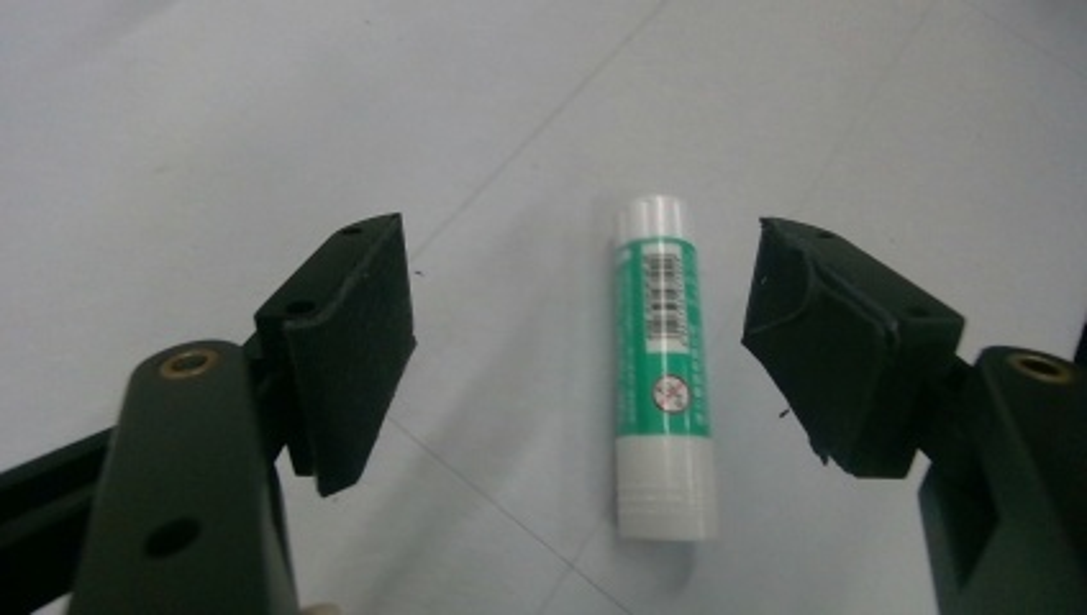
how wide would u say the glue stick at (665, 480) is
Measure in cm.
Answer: 2.3 cm
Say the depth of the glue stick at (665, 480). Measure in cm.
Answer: 14.7 cm
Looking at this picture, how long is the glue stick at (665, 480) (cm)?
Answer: 9.6 cm
